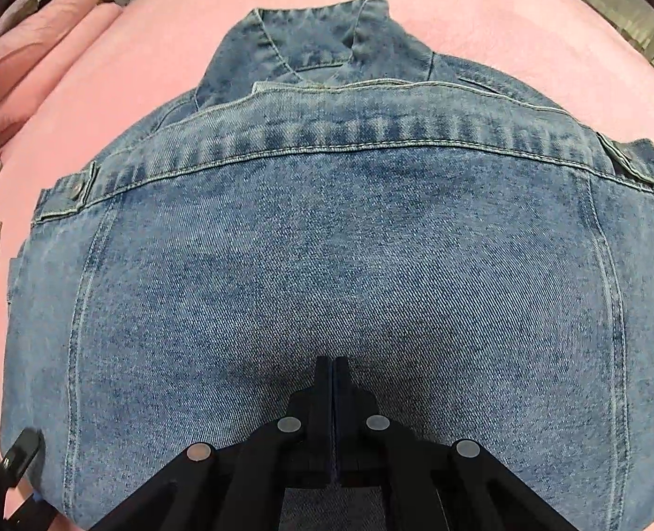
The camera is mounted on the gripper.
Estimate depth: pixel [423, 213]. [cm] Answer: 12.0 centimetres
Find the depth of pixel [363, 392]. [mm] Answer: 88 millimetres
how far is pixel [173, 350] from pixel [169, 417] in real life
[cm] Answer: 3.3 centimetres
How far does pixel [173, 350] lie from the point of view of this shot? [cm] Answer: 11.6 centimetres
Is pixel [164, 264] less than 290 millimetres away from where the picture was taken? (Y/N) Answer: Y
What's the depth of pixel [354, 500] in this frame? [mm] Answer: 83 millimetres
